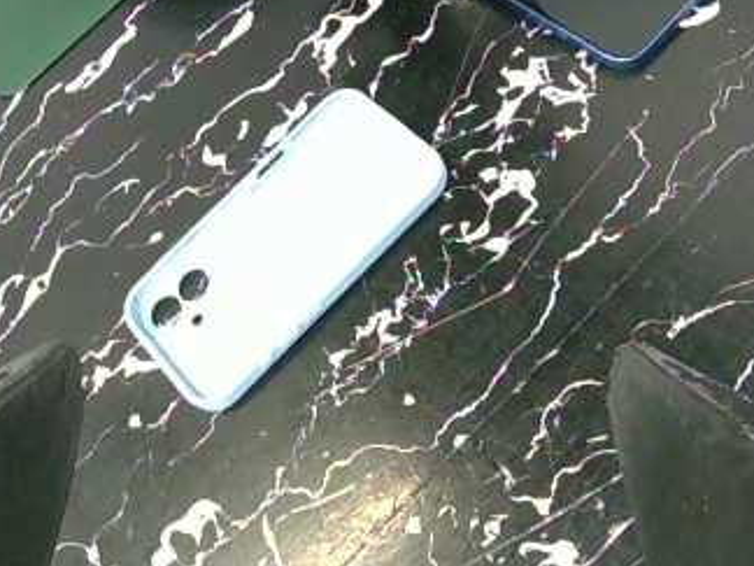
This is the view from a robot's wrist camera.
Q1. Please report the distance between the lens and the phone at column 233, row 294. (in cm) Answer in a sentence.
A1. The camera depth at the phone at column 233, row 294 is 41.0 cm.

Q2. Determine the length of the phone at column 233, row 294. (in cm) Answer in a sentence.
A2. Based on the photo, the length of the phone at column 233, row 294 is estimated at 15.2 cm.

